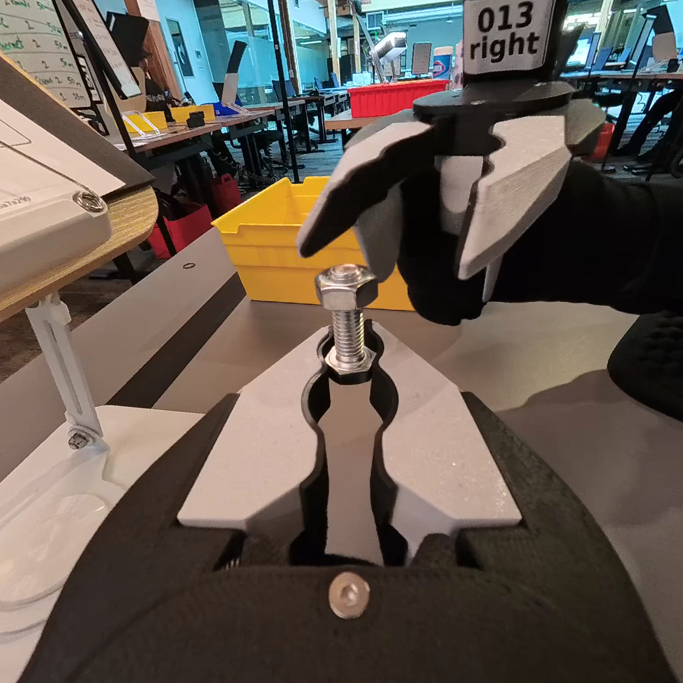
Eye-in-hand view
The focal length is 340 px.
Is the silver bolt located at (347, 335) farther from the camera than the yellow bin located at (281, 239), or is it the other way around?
the yellow bin

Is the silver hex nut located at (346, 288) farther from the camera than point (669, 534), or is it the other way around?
point (669, 534)

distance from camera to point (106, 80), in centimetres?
roughly 111.7 cm

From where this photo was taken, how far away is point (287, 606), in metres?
roughly 0.046 m

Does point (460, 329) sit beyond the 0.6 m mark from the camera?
no

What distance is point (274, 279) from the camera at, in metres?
roughly 0.413 m

